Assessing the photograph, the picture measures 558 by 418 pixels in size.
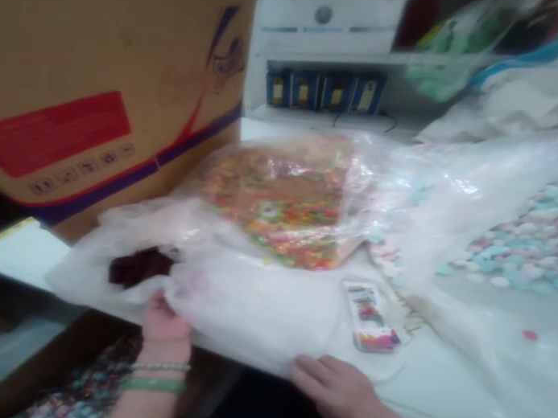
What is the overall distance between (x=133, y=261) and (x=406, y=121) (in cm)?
137.7

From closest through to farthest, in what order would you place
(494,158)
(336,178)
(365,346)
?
(365,346) → (494,158) → (336,178)

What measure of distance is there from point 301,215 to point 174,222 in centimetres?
29.9

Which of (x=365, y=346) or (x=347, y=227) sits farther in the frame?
(x=347, y=227)

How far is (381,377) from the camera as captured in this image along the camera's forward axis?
0.34 metres

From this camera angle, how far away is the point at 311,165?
0.73m

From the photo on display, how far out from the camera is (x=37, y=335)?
0.94 metres

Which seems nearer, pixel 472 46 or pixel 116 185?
pixel 116 185

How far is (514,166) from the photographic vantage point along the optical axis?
20.09 inches

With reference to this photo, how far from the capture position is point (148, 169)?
56.5cm

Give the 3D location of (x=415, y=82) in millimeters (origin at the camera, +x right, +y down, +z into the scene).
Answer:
(454, -554, 955)

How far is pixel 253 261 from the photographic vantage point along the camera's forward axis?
50.5 cm

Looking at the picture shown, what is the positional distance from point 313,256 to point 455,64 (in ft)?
3.02

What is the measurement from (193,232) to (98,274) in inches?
7.57

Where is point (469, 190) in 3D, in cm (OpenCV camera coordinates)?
(33.4, -4.1, 48.0)

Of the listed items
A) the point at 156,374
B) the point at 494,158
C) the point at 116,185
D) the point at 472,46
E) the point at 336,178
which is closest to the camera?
the point at 156,374

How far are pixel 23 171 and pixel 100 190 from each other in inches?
5.69

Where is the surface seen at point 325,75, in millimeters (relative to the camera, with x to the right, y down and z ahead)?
(198, -769, 1232)

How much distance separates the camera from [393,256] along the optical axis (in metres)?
0.52

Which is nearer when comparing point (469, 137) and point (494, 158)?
point (494, 158)

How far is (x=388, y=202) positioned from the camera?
1.875ft

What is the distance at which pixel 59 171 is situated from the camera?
38.9 centimetres

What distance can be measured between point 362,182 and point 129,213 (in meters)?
0.53
